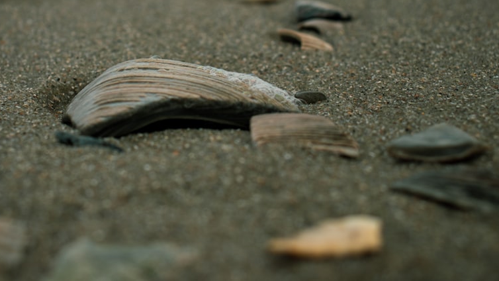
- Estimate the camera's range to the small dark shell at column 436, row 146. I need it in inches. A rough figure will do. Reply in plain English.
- In camera coordinates, the small dark shell at column 436, row 146 has a depth of 9 in.
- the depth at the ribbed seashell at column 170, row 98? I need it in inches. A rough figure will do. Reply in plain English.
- In this image, the depth of the ribbed seashell at column 170, row 98 is roughly 10 in.
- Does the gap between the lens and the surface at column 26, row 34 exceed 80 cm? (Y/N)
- N
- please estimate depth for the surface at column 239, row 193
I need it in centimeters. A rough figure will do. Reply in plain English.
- Seen from the camera, the surface at column 239, row 193 lies at a depth of 21 cm.
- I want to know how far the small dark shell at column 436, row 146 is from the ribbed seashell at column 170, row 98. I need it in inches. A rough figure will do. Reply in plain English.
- The straight-line distance between the small dark shell at column 436, row 146 and the ribbed seashell at column 170, row 98 is 3 in.
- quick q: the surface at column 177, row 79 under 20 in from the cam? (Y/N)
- Y
